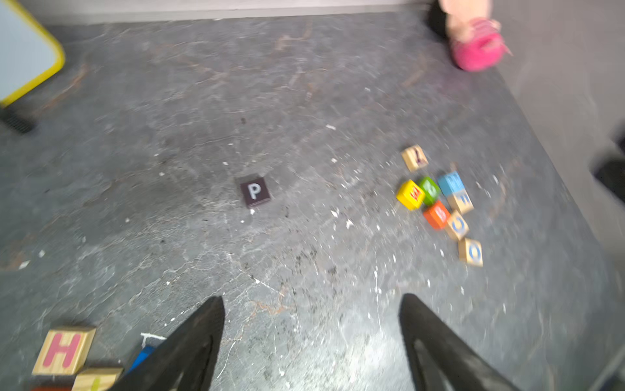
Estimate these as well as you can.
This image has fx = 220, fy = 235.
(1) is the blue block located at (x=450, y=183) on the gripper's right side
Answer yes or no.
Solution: yes
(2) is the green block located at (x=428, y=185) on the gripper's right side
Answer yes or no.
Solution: yes
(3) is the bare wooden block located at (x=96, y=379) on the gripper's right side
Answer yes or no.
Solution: no
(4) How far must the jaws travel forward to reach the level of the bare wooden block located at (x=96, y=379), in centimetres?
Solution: around 3.6 cm
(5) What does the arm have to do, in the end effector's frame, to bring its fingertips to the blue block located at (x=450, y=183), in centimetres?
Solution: 22.5 cm to the right, then 6.9 cm down, then 25.6 cm forward
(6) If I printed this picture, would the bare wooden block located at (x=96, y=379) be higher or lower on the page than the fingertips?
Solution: lower
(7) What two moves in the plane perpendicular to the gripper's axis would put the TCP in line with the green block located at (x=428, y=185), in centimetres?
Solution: 18.4 cm to the right, then 6.6 cm down
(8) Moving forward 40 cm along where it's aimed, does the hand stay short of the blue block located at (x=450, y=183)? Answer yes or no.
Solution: no
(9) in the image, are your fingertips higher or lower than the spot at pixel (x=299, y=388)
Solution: higher
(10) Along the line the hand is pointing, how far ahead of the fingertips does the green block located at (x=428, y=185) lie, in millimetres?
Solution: around 247 mm
